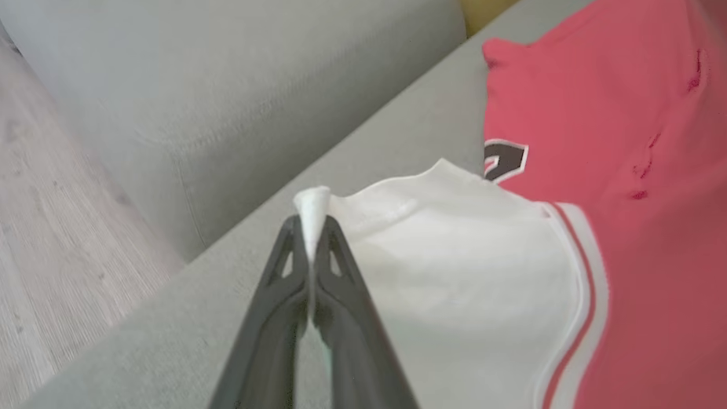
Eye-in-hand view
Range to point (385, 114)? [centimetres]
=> 37.0 cm
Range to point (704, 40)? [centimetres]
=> 24.9 cm
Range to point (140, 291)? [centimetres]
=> 64.9 cm
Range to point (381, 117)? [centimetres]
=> 36.6 cm
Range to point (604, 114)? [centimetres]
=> 27.2 cm
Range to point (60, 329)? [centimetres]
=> 60.5 cm
